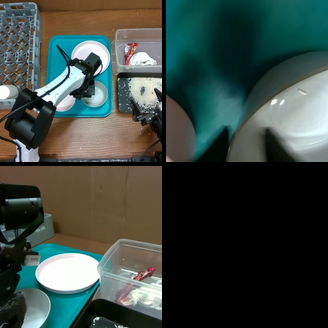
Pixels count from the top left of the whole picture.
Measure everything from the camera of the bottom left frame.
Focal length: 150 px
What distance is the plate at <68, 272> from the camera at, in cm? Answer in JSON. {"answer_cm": 43.5}
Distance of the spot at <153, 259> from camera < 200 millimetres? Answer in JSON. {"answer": false}
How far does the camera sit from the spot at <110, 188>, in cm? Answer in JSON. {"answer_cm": 55.3}
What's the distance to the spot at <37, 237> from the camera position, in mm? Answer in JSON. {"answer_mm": 632}
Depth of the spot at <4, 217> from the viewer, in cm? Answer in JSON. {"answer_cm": 20.1}
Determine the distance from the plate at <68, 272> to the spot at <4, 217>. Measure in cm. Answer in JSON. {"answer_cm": 26.8}
